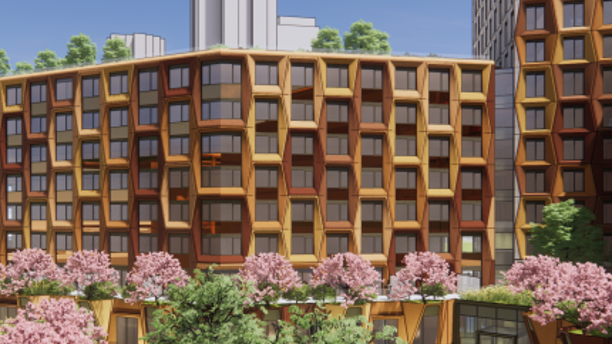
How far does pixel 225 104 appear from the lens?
53363 millimetres

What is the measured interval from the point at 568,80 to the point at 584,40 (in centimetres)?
383

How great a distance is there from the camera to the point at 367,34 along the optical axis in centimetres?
7435

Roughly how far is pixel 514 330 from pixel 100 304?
3820cm

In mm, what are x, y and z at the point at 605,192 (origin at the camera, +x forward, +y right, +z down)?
(59201, 27043, 2394)

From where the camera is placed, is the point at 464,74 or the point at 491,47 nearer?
the point at 464,74

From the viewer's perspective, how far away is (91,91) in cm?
5743

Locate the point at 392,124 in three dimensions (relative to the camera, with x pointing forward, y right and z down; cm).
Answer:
(5666, 740, -409)

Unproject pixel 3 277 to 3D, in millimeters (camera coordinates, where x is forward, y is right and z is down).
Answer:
(54505, -31055, 10716)

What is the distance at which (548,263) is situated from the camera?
47.9 meters

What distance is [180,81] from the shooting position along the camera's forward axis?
54407 mm

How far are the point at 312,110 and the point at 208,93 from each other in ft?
31.7

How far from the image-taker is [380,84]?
5696cm

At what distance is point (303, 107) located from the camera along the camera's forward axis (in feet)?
181

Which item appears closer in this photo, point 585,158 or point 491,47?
point 585,158

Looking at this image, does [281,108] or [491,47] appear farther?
[491,47]

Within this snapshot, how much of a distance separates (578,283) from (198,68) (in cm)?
3483

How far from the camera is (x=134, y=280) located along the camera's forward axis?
50.3 m

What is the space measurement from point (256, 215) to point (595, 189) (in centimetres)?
3164

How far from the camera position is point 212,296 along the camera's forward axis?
41.7 meters

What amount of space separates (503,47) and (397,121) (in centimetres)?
2020
